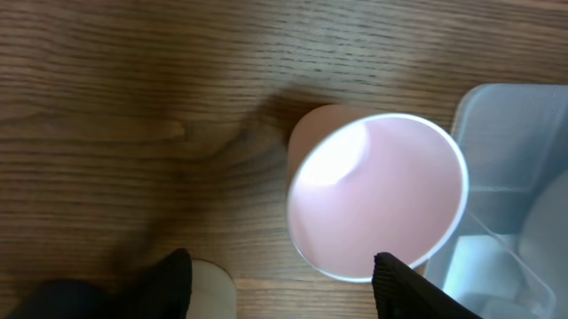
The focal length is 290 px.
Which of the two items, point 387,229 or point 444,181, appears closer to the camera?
point 444,181

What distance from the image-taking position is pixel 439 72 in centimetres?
18.7

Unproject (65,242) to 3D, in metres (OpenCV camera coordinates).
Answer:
(-0.159, 0.059, 0.206)

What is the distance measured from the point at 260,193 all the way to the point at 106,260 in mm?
128

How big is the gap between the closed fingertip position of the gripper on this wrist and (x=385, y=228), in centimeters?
7.8

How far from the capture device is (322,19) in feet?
0.560

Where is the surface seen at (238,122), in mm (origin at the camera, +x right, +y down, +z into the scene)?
(-30, -25, 188)

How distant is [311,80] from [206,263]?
15.6cm

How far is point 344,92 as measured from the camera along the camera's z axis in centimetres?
18.7

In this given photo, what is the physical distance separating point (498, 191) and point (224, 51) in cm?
22.3

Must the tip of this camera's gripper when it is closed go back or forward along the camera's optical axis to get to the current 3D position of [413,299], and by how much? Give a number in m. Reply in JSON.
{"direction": "back", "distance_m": 0.028}

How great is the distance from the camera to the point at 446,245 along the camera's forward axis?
0.764 feet

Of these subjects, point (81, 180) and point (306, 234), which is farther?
point (81, 180)

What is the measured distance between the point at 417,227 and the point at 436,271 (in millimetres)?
136

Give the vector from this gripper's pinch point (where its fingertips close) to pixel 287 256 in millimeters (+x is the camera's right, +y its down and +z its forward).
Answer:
(3, 42, 131)

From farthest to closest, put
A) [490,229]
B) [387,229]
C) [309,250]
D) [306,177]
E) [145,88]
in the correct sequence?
[490,229]
[306,177]
[145,88]
[387,229]
[309,250]

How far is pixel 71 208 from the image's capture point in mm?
198

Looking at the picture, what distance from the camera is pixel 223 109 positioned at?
0.603ft

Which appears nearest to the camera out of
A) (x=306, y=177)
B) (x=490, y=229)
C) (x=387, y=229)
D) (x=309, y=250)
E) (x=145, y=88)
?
(x=309, y=250)

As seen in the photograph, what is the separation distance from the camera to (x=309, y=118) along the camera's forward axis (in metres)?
0.172

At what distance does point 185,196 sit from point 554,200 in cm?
26.6

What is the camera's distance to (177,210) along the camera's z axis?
0.205 metres

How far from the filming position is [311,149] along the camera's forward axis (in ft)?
0.348

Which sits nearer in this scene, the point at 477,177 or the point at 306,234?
the point at 306,234

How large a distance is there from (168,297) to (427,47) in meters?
0.194

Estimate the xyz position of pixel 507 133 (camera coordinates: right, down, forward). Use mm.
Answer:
(157, -19, 201)

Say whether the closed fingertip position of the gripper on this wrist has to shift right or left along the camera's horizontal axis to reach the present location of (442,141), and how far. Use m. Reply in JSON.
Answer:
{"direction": "right", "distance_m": 0.065}
